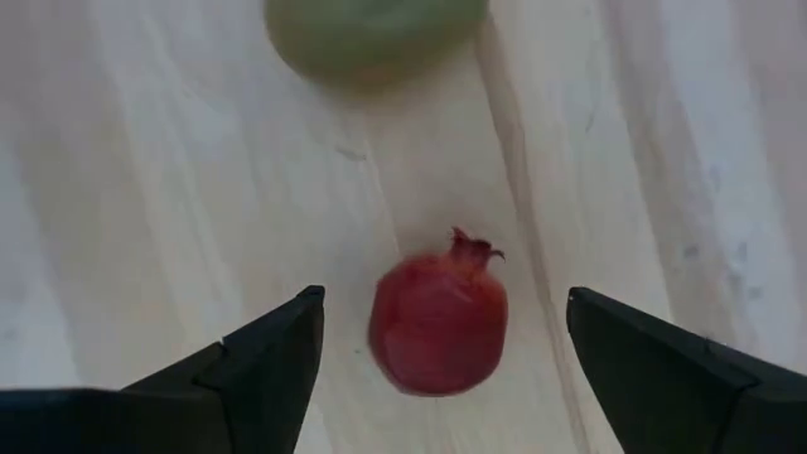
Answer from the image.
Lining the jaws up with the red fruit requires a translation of 0 cm to the left and 1 cm down.
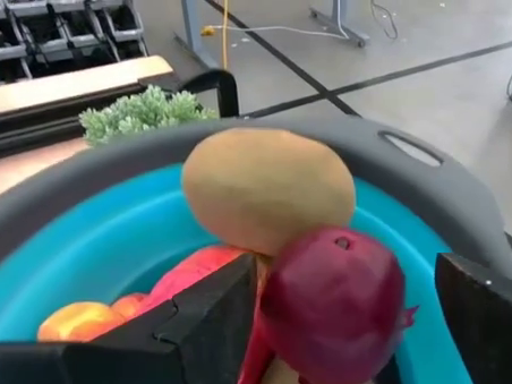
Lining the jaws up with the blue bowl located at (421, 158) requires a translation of 4 cm to the right and 2 cm up.
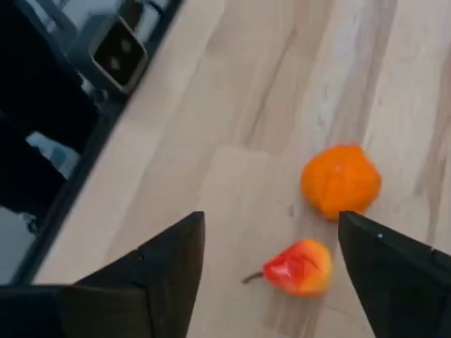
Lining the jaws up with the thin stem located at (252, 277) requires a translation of 0 cm to the left and 6 cm down.
